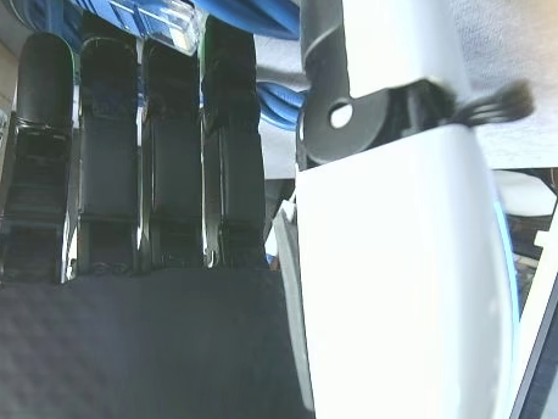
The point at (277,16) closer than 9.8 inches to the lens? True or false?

True.

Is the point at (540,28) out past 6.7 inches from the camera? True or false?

False.

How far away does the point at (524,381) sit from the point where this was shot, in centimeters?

Around 39.4 centimeters.

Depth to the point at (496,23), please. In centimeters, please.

Around 12.3 centimeters.

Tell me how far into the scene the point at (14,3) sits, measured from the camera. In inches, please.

Around 5.3 inches.

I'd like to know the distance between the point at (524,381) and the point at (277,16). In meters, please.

Around 0.448 meters.

